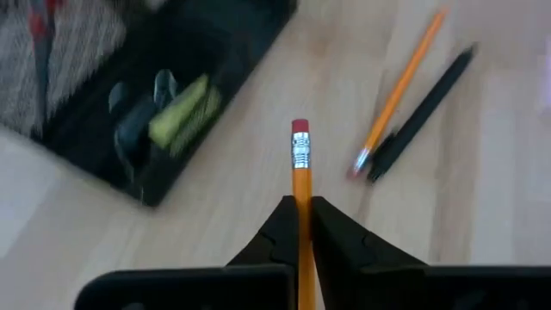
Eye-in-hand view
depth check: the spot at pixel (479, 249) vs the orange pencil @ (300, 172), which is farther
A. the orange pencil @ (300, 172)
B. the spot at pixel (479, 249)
B
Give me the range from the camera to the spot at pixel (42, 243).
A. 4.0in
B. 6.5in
B
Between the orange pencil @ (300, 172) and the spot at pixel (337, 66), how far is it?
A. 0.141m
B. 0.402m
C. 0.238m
A
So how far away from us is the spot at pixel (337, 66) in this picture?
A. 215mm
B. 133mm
A
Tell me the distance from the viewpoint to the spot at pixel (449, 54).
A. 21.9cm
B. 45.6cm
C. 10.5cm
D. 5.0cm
A
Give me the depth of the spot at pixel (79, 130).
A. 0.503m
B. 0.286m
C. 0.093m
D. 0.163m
D
